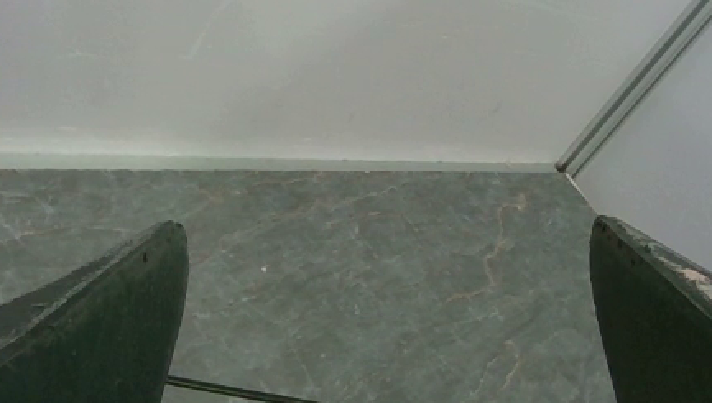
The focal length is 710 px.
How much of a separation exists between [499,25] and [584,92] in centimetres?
23.5

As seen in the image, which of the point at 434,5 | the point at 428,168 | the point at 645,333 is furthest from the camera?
the point at 428,168

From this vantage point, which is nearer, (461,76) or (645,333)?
(645,333)

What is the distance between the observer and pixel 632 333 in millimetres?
121

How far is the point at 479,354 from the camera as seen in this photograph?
707 mm

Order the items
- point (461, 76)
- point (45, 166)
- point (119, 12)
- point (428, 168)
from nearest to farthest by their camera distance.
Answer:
point (119, 12), point (45, 166), point (461, 76), point (428, 168)

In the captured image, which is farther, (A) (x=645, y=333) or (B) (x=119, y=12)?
(B) (x=119, y=12)

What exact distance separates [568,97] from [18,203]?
67.5cm

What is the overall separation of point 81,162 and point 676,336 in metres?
0.63

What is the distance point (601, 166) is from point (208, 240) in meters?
0.63

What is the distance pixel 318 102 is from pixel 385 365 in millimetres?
282

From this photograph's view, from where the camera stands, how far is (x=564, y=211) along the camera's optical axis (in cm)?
95.9

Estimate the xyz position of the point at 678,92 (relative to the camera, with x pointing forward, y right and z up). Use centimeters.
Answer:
(92.9, 43.7, 14.6)

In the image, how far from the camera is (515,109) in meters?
0.91

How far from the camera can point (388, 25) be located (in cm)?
71.0

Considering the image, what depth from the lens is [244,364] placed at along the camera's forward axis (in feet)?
1.92

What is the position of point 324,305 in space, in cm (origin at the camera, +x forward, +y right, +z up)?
(66.6, -2.8, -9.4)

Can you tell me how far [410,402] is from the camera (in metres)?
0.63

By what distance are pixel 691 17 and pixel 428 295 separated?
0.52m

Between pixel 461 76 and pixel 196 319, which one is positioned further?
pixel 461 76

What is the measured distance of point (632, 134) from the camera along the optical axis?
990 mm

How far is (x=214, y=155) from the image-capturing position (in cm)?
74.1

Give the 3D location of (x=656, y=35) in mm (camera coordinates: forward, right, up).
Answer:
(914, 403, 222)
